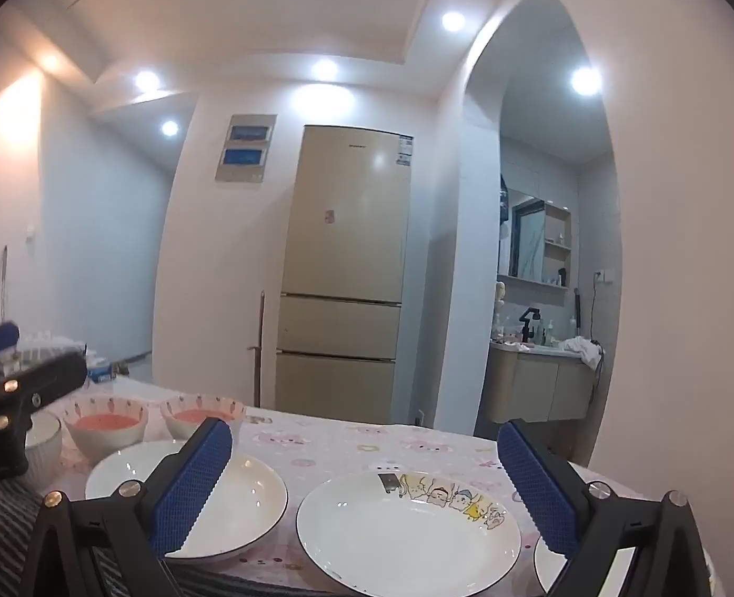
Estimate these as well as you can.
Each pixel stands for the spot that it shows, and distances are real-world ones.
How far does the point at (x=450, y=423) sit from the point at (x=582, y=445)? Answer in a sentence.
In the real scene, the point at (x=582, y=445) and the point at (x=450, y=423) are separated by 1.15 m, point to point.
Depth of the point at (x=289, y=128) from the viewer? Answer in a sentence.
From the viewpoint of this photo, the point at (x=289, y=128) is 1.79 m away.
Give the 3D distance separating the point at (x=327, y=485) and the point at (x=289, y=128). Answer in a sentence.
The distance separating the point at (x=327, y=485) and the point at (x=289, y=128) is roughly 2.02 m.
Estimate how far from the lens the point at (x=483, y=256) is. Answer in a sentence.
The point at (x=483, y=256) is at a depth of 1.47 m.
Identify the one closer to the camera: the point at (x=450, y=423) or the point at (x=134, y=288). Answer in a sentence.
Weighing the point at (x=450, y=423) against the point at (x=134, y=288) for camera distance, the nearer is the point at (x=450, y=423).
